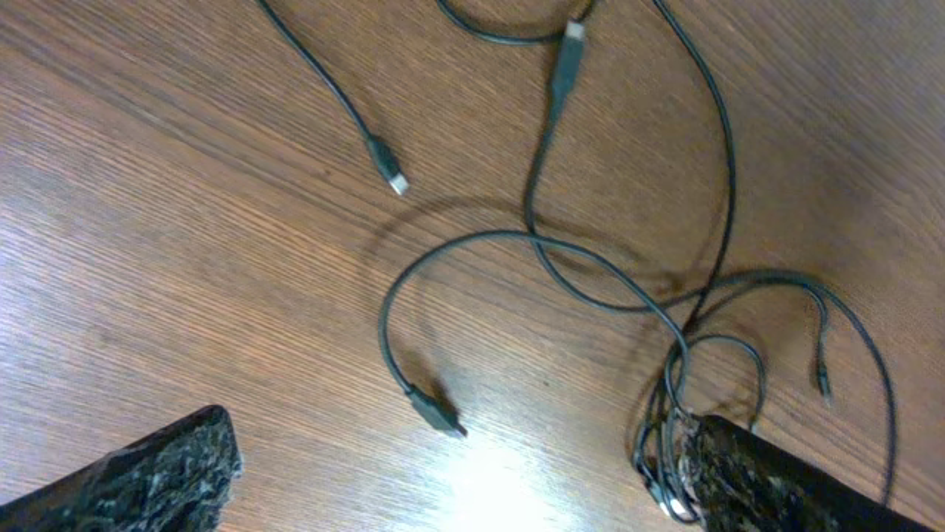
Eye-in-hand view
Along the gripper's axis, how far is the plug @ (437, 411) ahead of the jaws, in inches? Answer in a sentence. Along where the gripper points, the separation between its tips and the plug @ (437, 411) is 5.1in.
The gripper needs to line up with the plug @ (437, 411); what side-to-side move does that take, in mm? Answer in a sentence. The off-center distance of the plug @ (437, 411) from the gripper centerline is 19mm left.
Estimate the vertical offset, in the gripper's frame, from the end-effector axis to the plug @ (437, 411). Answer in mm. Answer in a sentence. The up/down move of the end effector in its own frame that lines it up with the plug @ (437, 411) is 113mm down.
